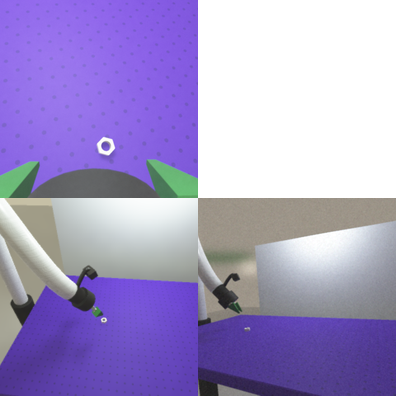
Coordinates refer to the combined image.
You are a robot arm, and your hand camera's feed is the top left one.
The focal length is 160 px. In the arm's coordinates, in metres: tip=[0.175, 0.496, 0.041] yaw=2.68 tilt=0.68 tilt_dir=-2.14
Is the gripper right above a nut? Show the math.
Nut: at (110, 143)
Going straight down, the gripper lands at: (88, 164)
Offset right in the picture ≈ 0.027 m
Offset up in the picture ≈ 0.024 m
Picture right, in the arm's axes = (cos(yaw), sin(yaw)) = (cos(2.68), sin(2.68)) = (-0.895, 0.445)
Picture up, in the arm's axes = (-sin(yaw), cos(yaw)) = (-0.445, -0.895)
Move = offset right × picture right + offset up × picture up = 0.027 × (-0.895, 0.445) + 0.024 × (-0.445, -0.895) = (-0.035, -0.009) m
Goal = tip + move = (0.175, 0.496) + (-0.035, -0.009) = (0.140, 0.487) m
Distance to move = √((-0.035)² + (-0.009)²) = 0.036 m
Lined up (within 0.02 m)? 0.036 ≥ 0.02, so no
